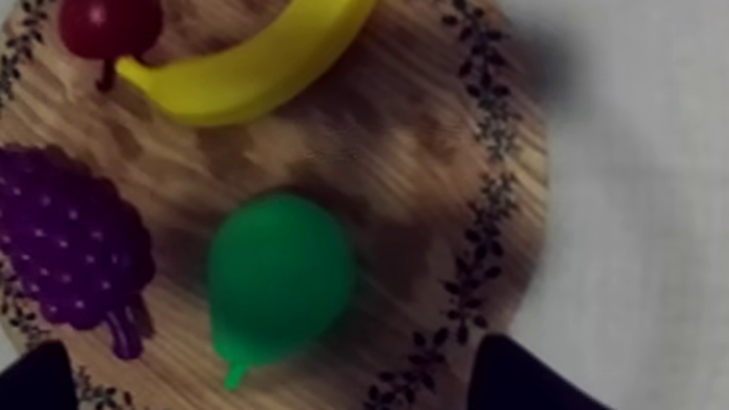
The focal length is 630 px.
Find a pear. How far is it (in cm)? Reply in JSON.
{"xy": [281, 276], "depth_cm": 24.4}
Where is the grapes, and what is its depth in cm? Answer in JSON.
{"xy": [60, 241], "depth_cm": 26.9}
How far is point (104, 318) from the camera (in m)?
0.281
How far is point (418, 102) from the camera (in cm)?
26.8
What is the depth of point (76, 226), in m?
0.272
